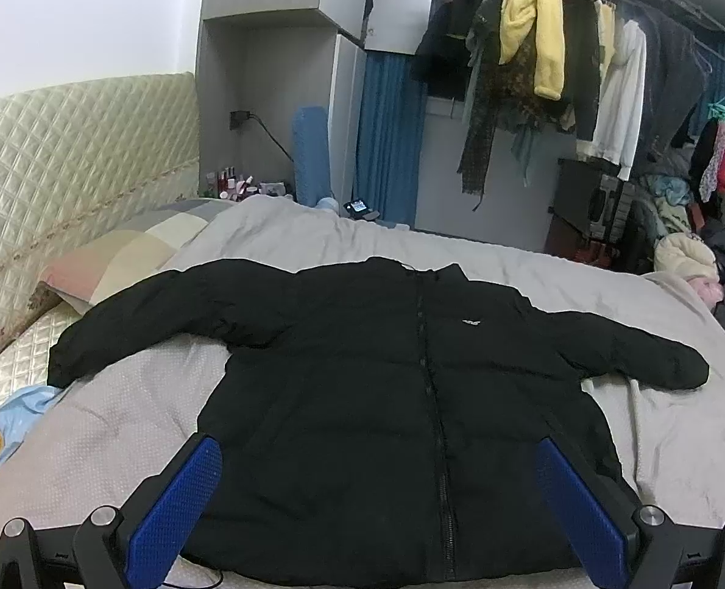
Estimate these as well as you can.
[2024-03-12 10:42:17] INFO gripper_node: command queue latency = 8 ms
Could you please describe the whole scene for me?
A black padded jacket is spread out on a bed with a pale cover, with two blue-padded grippers reaching in from the bottom corners. Behind the bed are a grey cabinet, a blue curtain and many clothes hanging at the upper right. A checked pillow rests near the quilted, cream-coloured headboard on the left.

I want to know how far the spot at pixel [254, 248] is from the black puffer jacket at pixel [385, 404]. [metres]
Approximately 0.610 m.

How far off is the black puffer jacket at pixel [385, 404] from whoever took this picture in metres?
Approximately 0.473 m.

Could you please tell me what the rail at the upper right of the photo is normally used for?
Hanging clothes

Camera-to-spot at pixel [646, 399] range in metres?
Approximately 0.553 m.

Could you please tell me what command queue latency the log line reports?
The log line reports a command queue latency of 8 ms.

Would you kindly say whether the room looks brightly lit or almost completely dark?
Fairly brightly lit

